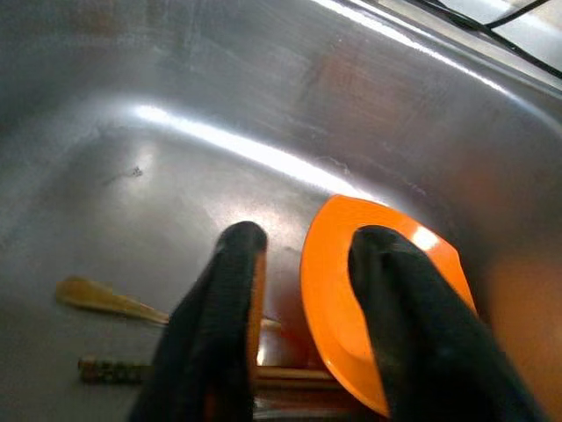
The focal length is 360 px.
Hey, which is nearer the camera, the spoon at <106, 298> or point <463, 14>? spoon at <106, 298>
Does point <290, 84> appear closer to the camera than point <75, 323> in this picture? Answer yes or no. no
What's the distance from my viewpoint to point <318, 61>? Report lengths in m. 0.330
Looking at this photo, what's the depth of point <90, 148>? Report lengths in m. 0.328
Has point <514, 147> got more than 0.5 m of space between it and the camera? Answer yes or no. no
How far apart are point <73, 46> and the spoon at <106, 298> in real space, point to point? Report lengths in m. 0.208
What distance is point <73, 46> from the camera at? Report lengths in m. 0.289
